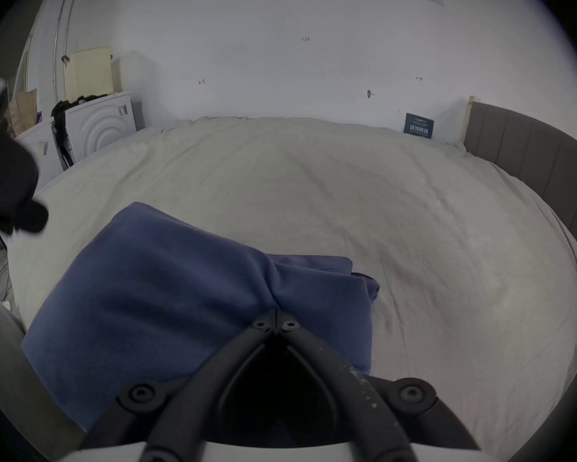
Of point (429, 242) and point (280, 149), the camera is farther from point (280, 149).
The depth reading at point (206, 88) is 0.926 metres.
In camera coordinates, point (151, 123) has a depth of 1.128 metres.
